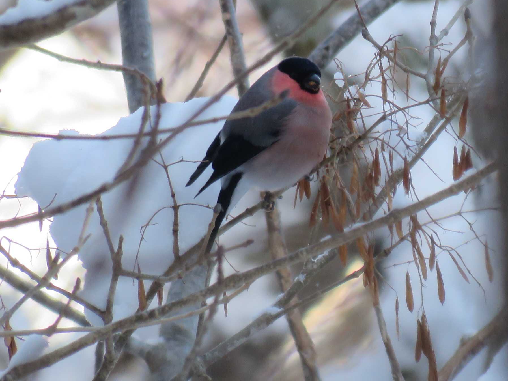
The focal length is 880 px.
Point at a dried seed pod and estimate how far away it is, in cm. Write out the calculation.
Position in the image: (141, 292)
Endpoints: (138, 263), (142, 310)
Apparent size = sqrt((142 - 138)^2 + (310 - 263)^2) = 47 px
True size ≈ 3.0 cm
Distance = focal length * true size / apparent size = 880 * 3.0 / 47 = 56.2 cm
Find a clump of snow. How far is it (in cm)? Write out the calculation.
Position in the image: (127, 199)
Endpoints: (64, 251), (234, 101)
Apparent size = sqrt((234 - 64)^2 + (251 - 101)^2) = 227 px
True size ≈ 16.2 cm
Distance = focal length * true size / apparent size = 880 * 16.2 / 227 = 62.8 cm
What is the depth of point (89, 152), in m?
0.655
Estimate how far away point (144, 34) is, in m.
0.863
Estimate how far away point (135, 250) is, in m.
0.626
